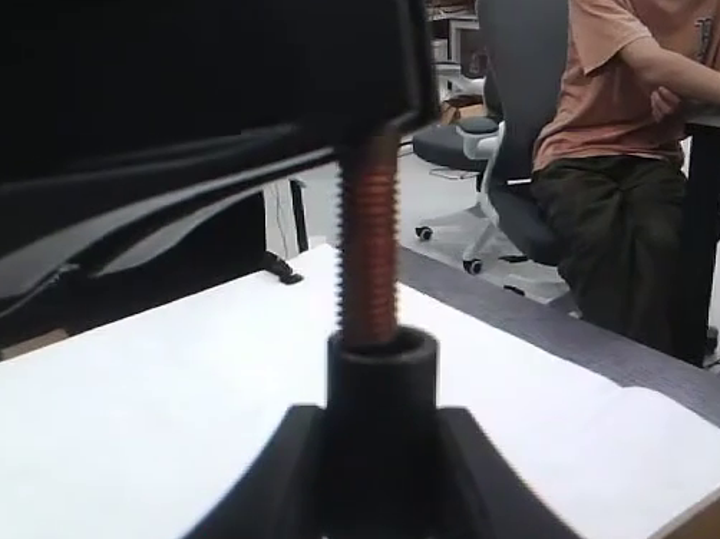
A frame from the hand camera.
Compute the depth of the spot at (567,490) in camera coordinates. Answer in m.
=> 0.450
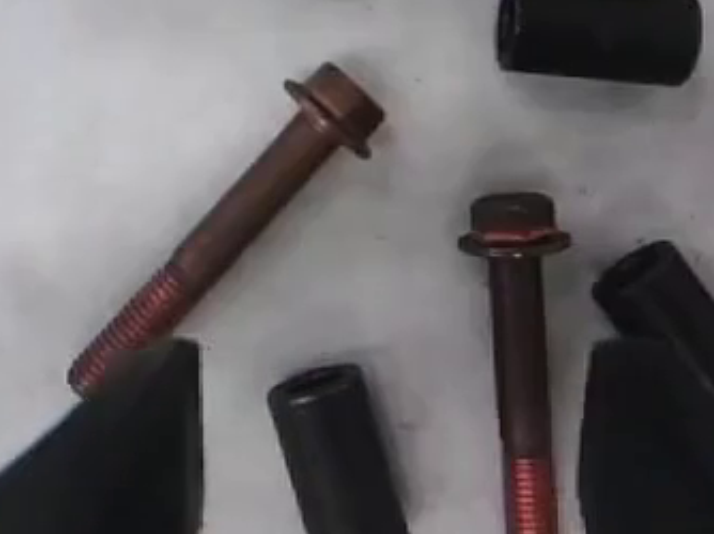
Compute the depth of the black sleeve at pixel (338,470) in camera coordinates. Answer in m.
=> 0.189
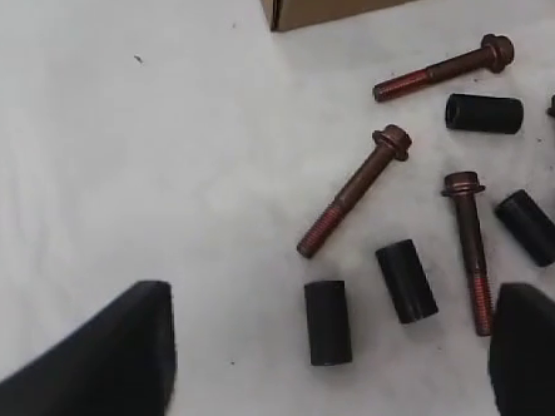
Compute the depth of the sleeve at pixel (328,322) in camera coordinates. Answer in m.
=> 0.259
